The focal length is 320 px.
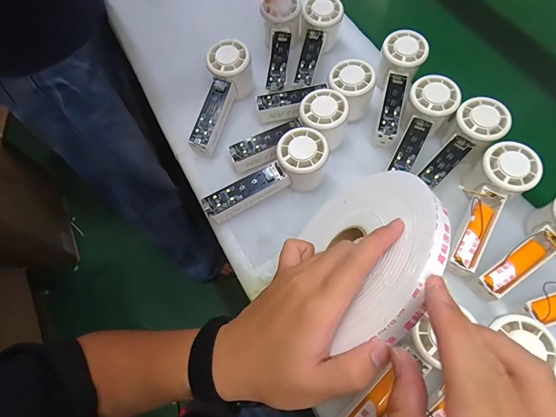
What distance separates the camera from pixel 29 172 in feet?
3.18

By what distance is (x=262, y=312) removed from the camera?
0.753 ft

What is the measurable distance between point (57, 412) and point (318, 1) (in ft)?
1.79

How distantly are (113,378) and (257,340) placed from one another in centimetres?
14.9

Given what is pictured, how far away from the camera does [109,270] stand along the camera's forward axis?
3.626ft

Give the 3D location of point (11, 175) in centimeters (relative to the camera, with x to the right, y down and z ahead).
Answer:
(-77.4, -9.7, 93.9)

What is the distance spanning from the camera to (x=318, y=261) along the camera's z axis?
23.1 centimetres

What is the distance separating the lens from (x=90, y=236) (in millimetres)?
1119

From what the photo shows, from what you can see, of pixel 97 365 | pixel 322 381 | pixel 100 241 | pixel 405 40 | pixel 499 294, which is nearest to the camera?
pixel 322 381

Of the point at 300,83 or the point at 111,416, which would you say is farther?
the point at 300,83

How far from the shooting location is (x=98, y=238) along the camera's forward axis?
1085 millimetres

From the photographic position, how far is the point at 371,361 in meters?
0.18

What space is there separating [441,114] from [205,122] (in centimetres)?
28.6

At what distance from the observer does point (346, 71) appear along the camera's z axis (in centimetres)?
40.3

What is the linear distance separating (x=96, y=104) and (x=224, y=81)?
253 millimetres

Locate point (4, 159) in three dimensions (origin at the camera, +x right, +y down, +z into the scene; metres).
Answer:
(-0.774, -0.139, 0.914)

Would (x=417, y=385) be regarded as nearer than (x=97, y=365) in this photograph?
Yes

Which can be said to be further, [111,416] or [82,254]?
[82,254]

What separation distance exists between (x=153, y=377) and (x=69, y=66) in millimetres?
455

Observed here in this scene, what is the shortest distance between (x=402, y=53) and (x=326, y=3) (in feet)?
0.44

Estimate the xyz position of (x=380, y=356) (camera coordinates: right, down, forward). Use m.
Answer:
(0.058, 0.084, 0.183)

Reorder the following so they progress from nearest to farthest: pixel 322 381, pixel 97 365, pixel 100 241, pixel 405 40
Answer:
pixel 322 381 < pixel 97 365 < pixel 405 40 < pixel 100 241

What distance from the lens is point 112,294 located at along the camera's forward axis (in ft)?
3.75
